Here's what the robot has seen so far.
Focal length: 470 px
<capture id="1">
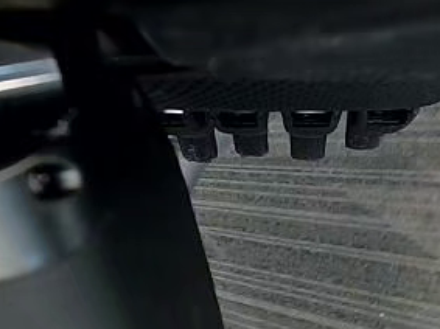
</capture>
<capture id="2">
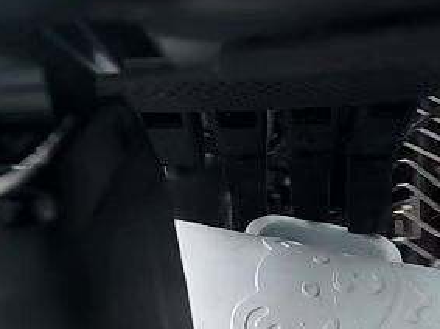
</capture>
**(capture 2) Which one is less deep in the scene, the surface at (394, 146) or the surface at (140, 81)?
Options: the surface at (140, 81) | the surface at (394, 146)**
the surface at (140, 81)

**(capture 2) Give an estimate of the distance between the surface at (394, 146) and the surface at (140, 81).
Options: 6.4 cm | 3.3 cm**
6.4 cm

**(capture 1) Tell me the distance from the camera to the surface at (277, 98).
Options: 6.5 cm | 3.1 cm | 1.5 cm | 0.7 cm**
6.5 cm

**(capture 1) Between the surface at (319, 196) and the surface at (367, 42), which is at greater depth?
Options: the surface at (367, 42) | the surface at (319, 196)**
the surface at (319, 196)

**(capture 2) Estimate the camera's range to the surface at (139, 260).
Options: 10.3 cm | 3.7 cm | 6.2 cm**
6.2 cm

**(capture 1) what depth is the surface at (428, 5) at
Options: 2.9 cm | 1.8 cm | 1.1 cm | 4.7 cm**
4.7 cm

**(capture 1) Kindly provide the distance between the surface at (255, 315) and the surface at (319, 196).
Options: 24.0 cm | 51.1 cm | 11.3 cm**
24.0 cm

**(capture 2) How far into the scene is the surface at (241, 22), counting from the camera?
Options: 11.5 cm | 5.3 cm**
5.3 cm

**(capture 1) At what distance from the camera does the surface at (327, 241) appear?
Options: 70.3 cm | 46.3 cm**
70.3 cm

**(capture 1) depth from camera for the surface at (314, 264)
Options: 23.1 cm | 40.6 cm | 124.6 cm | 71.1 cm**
71.1 cm

